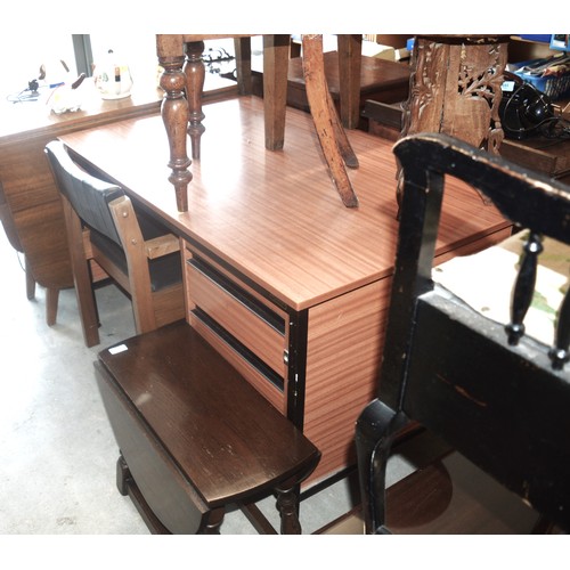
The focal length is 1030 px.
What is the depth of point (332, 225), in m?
3.725
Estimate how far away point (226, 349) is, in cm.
378.6
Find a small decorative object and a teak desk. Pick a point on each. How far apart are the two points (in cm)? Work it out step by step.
Small decorative object: pixel (113, 78), depth ~ 488.4 cm
Teak desk: pixel (284, 253), depth ~ 355.1 cm
Gap across the image ~ 119.6 cm
Depth gap = 488.4 - 355.1 = 133.3 cm
Straight-line distance = sqrt(gap across the image**2 + depth gap**2) = sqrt(119.6**2 + 133.3**2) = 179.1 cm
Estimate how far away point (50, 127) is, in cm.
459.1
